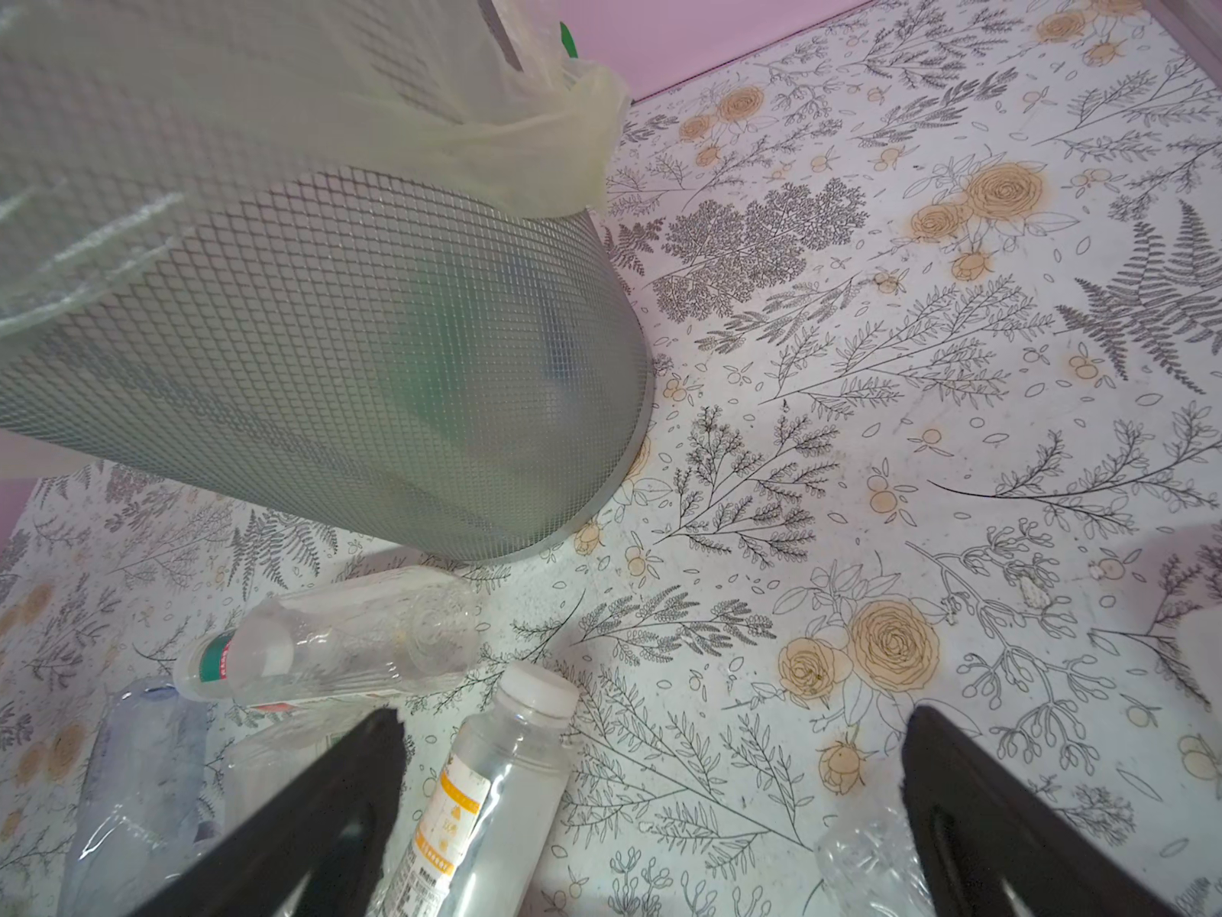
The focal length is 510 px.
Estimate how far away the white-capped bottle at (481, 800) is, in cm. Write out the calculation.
Physical span: about 5.5 cm
Edge pixels: (439, 782), (549, 831)
Apparent span = sqrt((549 - 439)^2 + (831 - 782)^2) = 120 px
Distance from the camera = focal length * physical span / apparent span = 510 * 5.5 / 120 = 23.4 cm
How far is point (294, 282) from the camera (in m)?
0.143
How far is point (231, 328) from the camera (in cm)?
14.0
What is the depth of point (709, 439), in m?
0.322
